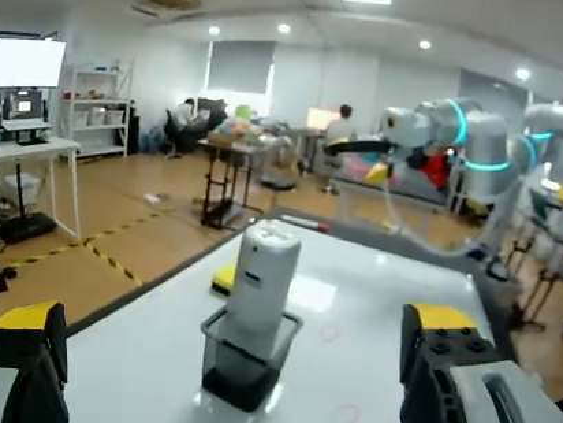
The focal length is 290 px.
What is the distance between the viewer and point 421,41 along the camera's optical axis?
343.7 centimetres

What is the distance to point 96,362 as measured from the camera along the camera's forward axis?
0.259 metres

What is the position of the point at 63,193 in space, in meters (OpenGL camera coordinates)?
(-2.293, 0.137, -2.440)

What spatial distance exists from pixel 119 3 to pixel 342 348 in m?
4.967

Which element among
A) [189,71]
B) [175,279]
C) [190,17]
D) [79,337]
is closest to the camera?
[79,337]

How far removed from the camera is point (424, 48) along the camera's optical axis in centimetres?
367.7

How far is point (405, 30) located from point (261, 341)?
4333mm

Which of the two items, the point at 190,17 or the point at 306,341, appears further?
the point at 190,17

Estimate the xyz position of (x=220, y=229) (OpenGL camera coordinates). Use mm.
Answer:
(-531, -161, -2513)

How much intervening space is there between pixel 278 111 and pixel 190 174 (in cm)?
204.5

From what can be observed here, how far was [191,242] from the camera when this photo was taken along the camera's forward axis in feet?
7.148

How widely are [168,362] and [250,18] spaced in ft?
15.176

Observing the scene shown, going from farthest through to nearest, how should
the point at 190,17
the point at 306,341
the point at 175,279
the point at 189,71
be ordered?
the point at 189,71 → the point at 190,17 → the point at 175,279 → the point at 306,341

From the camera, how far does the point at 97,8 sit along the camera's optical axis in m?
3.107

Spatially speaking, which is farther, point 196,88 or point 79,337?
point 196,88

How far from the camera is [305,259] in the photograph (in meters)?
0.623

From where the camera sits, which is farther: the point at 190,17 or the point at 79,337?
the point at 190,17

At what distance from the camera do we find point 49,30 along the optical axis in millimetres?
3000

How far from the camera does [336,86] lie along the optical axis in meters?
4.635

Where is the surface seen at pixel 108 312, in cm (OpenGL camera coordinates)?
(-23.9, -15.3, -34.3)

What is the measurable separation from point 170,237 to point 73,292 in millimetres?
970

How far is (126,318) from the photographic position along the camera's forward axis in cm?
34.6

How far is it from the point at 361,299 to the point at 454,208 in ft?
15.420
